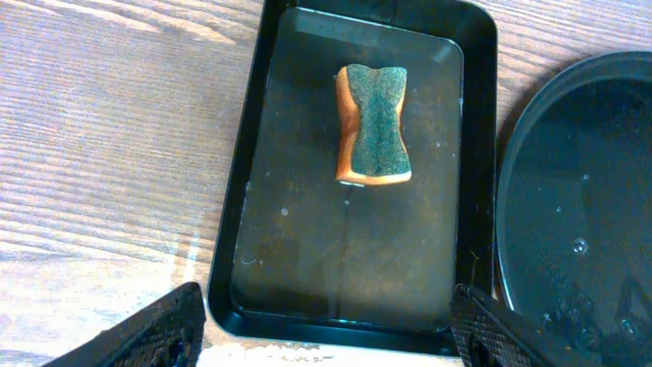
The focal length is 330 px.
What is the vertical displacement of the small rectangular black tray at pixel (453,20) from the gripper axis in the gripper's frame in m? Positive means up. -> 0.074
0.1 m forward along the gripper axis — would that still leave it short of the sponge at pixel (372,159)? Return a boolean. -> True
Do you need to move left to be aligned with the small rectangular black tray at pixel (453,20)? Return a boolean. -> False
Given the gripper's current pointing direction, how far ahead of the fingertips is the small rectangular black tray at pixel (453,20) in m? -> 0.246
